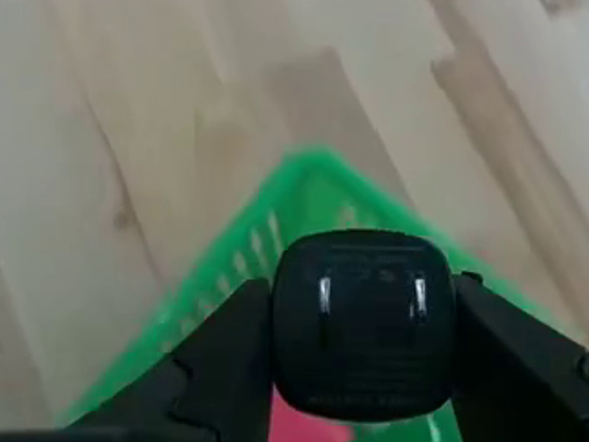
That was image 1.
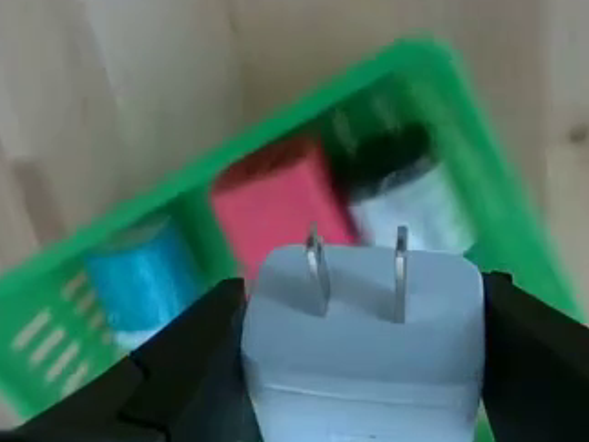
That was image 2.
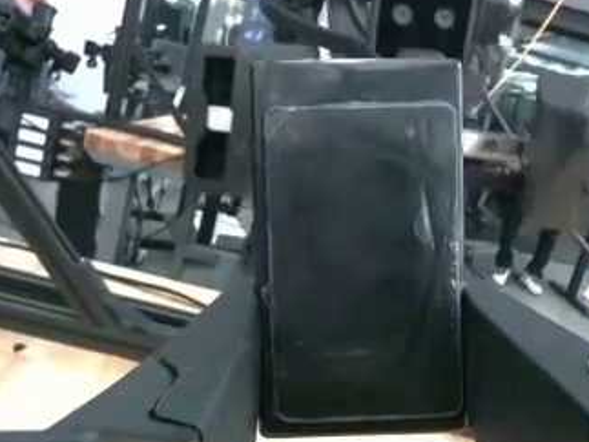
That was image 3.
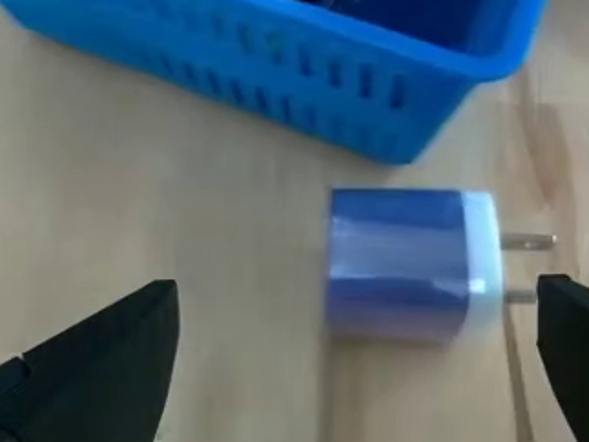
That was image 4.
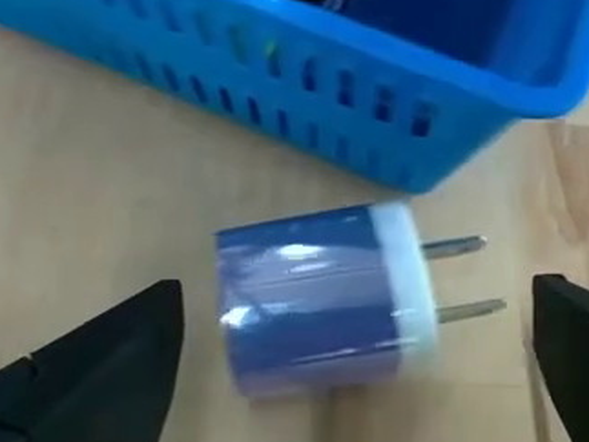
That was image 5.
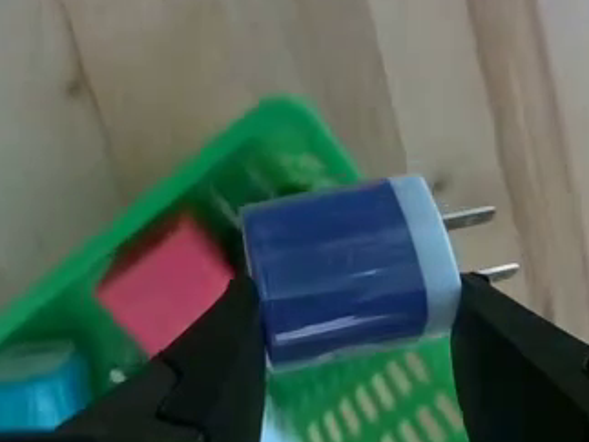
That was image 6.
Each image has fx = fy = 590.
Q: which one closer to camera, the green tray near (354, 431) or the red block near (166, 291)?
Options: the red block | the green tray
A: the red block
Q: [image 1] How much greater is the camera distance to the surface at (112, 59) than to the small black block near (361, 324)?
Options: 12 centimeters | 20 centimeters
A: 12 centimeters
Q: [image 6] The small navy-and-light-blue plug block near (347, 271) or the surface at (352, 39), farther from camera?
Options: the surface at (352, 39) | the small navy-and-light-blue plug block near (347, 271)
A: the surface at (352, 39)
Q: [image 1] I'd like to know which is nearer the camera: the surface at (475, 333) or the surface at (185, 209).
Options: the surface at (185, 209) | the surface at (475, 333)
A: the surface at (475, 333)
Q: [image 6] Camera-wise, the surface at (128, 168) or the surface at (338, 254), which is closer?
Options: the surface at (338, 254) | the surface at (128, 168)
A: the surface at (338, 254)
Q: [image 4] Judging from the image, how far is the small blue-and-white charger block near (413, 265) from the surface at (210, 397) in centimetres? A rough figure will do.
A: 5 centimeters
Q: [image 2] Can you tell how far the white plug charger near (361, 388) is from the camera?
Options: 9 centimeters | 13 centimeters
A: 9 centimeters
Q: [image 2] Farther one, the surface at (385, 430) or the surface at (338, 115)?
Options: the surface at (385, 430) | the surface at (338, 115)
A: the surface at (338, 115)
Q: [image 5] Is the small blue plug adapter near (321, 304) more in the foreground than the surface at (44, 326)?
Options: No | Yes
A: Yes
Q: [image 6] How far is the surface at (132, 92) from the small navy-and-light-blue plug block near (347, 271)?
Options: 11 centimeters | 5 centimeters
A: 11 centimeters
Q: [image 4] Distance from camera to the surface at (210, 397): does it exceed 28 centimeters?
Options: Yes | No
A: No
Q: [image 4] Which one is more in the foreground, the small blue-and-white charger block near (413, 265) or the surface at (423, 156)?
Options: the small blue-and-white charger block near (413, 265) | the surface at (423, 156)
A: the small blue-and-white charger block near (413, 265)
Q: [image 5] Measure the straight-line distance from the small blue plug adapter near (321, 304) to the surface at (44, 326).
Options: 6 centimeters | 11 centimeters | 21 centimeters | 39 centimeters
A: 6 centimeters
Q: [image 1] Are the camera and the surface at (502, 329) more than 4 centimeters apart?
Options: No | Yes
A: Yes
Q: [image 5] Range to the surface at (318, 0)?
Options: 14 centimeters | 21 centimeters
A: 14 centimeters
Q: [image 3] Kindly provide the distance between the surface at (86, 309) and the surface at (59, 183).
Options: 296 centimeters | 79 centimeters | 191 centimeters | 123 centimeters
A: 123 centimeters
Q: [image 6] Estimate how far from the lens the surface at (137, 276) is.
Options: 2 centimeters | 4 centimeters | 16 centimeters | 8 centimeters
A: 16 centimeters
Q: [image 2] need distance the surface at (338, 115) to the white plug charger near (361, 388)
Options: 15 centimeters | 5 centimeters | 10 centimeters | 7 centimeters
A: 10 centimeters
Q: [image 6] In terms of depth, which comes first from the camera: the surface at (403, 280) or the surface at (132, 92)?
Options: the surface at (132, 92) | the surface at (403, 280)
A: the surface at (403, 280)
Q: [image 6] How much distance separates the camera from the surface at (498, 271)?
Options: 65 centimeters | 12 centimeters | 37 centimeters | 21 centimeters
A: 21 centimeters
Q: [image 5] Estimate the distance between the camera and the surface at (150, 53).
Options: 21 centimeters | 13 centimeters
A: 13 centimeters
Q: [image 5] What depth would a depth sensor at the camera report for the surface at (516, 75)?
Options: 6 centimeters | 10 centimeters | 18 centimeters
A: 10 centimeters
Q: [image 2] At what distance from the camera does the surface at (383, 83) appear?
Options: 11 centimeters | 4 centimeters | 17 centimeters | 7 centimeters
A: 17 centimeters
